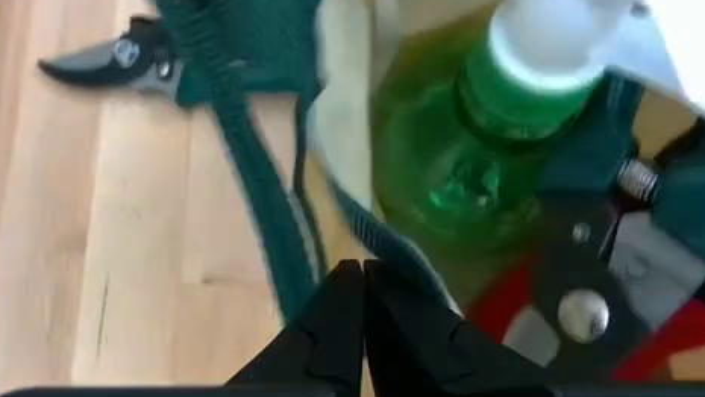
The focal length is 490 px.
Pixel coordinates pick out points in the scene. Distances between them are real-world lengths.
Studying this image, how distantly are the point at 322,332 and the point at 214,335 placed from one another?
0.17 m

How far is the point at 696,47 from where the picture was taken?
9.6 centimetres

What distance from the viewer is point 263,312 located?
0.22 m

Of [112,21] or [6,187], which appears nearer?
[6,187]

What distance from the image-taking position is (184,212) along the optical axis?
0.762ft

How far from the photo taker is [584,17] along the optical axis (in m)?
0.10

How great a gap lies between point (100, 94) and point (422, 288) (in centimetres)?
22.1

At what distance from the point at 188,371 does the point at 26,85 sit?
16.9 cm

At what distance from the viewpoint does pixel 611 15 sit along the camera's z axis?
0.10 metres

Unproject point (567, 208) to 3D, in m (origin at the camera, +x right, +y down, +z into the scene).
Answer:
(0.056, 0.003, 0.132)

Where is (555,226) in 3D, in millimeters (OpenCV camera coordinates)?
(53, 7, 132)

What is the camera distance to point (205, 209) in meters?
0.23

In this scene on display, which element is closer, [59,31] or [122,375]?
[122,375]

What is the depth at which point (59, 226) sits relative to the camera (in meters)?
0.23

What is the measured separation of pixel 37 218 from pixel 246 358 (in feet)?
0.40

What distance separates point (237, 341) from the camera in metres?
0.22

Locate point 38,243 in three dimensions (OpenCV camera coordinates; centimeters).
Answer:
(-15.0, 2.1, 22.5)

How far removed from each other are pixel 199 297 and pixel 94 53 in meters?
0.14

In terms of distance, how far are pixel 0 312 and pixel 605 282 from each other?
0.806 feet

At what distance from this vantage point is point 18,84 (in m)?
0.24

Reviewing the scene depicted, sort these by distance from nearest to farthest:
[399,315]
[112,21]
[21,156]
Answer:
[399,315], [21,156], [112,21]

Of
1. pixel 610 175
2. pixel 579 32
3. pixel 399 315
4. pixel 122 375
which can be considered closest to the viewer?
pixel 399 315

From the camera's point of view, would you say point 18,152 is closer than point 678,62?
No
